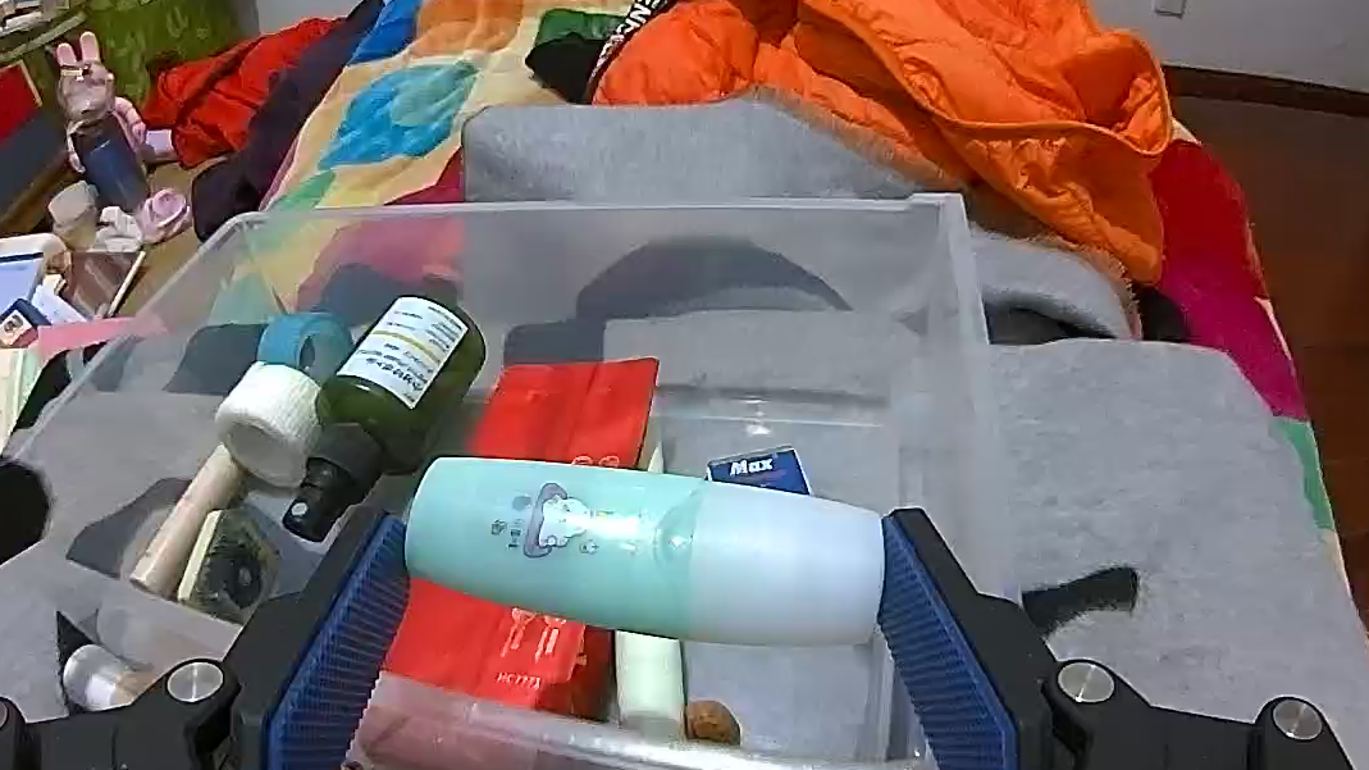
### Suppose a camera move to centre the white tape roll located at 267,419 is too large. Which side of centre will the white tape roll located at 267,419 end up on, right or left?
right

### Suppose both were swapped for identical balls at the same spots. Which ball would appear larger, the green spray bottle located at 416,360 or the small brown nut located at 708,719?
the small brown nut

### Project the centers of the pale mint bottle located at 672,557 and the green spray bottle located at 416,360 onto the image's horizontal axis. Which end of the resulting interval, right or left, comes from the pale mint bottle located at 672,557?
right

### Sweeping the red packet located at 552,413 closer to the white tape roll located at 267,419: fingers go on which side of the red packet located at 552,413, right or left, in the camera view?
right

### In a nearest-first ordering of the white tape roll located at 267,419 and the pale mint bottle located at 672,557 by distance from the camera, would placing the pale mint bottle located at 672,557 first be wrong or correct?
correct

### If the photo were rotated 90 degrees clockwise, which would be further right: the pale mint bottle located at 672,557 or the green spray bottle located at 416,360?
the green spray bottle

